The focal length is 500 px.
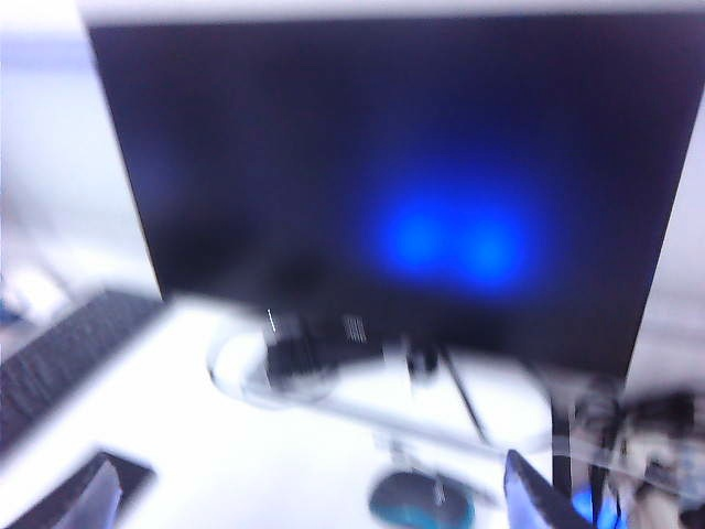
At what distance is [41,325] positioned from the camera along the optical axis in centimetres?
73.4

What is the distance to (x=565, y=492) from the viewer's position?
51.4 centimetres

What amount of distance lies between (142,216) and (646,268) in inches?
20.85

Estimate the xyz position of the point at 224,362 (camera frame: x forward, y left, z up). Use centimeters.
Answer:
(67.6, 18.1, -13.3)

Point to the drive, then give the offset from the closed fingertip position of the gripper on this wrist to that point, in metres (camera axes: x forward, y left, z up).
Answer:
(131, 474), offset (0.431, 0.229, -0.184)

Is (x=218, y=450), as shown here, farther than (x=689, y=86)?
Yes

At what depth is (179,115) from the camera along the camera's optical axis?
19.87 inches

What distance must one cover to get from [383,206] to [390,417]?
0.255 meters

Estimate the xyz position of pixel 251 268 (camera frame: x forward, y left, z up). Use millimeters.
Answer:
(579, 124, -6)

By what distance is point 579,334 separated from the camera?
46.1 cm

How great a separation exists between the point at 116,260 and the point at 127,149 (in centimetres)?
30.6

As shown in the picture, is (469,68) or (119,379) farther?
(119,379)

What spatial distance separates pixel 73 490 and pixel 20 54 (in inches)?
31.02

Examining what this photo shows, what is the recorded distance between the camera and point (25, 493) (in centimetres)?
51.1

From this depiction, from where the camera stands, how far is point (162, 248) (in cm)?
61.6

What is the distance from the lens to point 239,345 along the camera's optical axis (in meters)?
0.704

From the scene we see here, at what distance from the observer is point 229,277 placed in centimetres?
60.0

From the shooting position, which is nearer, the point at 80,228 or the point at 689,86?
the point at 689,86
